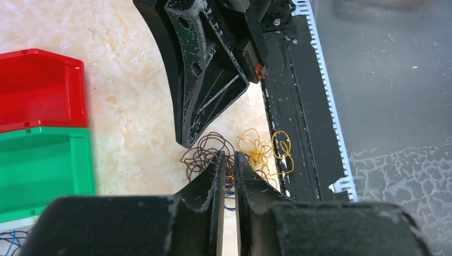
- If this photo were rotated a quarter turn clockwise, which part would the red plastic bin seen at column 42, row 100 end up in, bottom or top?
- top
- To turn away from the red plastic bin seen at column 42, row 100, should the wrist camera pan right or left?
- right
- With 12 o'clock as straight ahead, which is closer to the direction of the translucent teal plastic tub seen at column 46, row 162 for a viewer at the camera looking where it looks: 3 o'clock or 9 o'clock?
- 9 o'clock
